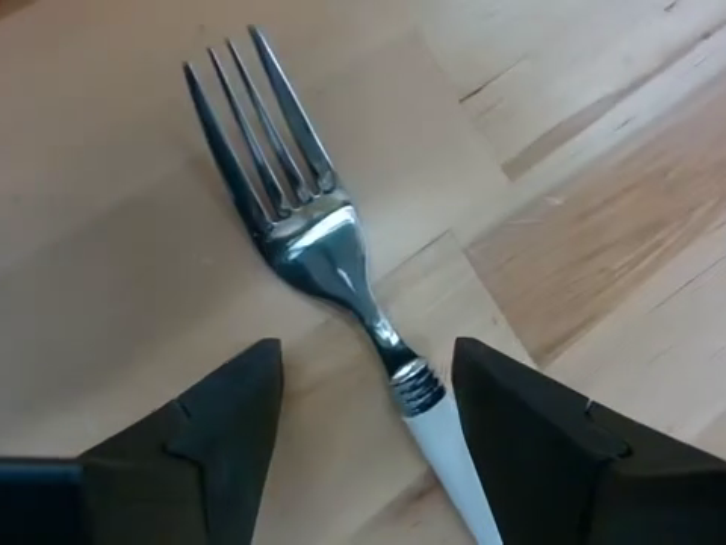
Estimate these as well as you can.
> How far across, left or right, is the white fork at (341, 273) from the jaws, in centimeters? Reply in plain English.
My estimate is 0.8 centimetres left.
> How far across, left or right, is the white-handled fork at (312, 227) from the jaws, in centimeters? Reply in plain English.
My estimate is 1.3 centimetres left.
> Compute the depth of the white-handled fork at (312, 227) in camera coordinates. [centimeters] Reply in plain English.
Depth: 9.4 centimetres.
